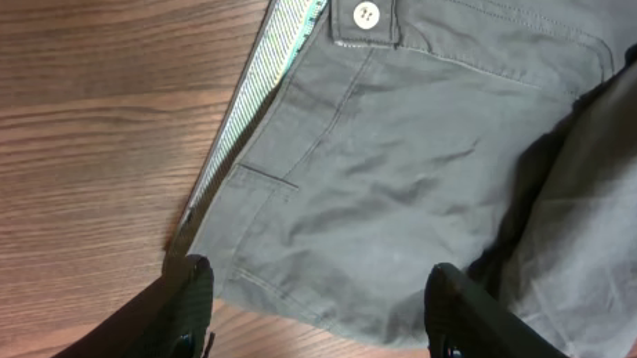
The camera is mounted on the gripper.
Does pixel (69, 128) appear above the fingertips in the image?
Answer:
Yes.
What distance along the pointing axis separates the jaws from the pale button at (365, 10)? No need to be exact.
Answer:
20 cm.
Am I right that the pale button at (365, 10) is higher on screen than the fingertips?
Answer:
Yes.
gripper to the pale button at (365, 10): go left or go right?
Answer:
Right.
